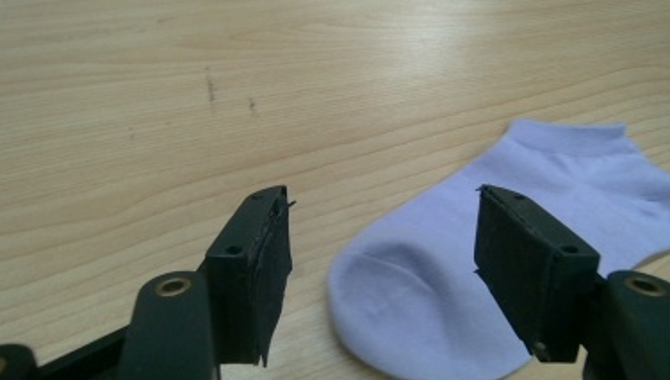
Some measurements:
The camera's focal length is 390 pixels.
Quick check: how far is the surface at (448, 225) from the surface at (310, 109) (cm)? 9.9 cm
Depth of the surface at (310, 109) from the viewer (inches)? 8.6 in
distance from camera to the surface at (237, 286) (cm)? 7.1 cm
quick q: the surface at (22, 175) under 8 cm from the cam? nope
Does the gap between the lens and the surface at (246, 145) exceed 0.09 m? yep
